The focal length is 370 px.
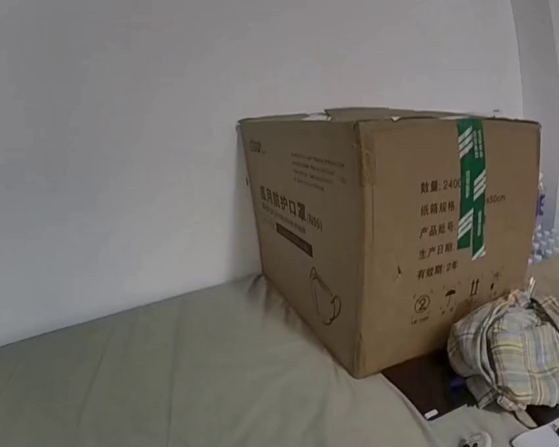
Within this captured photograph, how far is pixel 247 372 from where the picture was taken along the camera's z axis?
760 millimetres

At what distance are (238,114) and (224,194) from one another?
251mm

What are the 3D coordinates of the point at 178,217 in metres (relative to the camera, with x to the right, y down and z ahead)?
(-0.303, -0.024, 1.123)

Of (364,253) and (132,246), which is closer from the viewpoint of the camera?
(364,253)

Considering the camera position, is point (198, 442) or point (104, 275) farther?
point (104, 275)

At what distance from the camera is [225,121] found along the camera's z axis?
1114 mm

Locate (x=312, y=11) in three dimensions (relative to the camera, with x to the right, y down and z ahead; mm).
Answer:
(137, -689, 1126)

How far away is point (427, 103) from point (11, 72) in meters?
1.387

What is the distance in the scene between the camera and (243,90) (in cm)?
111.1

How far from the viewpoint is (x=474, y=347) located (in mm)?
649

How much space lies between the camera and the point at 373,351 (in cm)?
72.1

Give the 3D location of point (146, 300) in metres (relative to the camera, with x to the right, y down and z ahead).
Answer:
(-0.429, 0.243, 1.136)

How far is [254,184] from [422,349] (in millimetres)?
658

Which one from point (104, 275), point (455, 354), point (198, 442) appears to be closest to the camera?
point (198, 442)

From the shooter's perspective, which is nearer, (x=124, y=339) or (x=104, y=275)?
(x=124, y=339)

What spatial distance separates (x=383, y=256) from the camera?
0.658 meters

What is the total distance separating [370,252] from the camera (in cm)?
64.7

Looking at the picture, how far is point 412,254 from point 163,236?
0.742 meters

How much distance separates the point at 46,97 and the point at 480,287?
1198 mm

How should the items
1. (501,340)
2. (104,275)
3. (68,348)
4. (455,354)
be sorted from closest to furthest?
(501,340) → (455,354) → (68,348) → (104,275)

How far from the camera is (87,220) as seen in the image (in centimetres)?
101.0

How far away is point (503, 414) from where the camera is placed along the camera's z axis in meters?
0.583

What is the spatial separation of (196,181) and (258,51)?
450mm
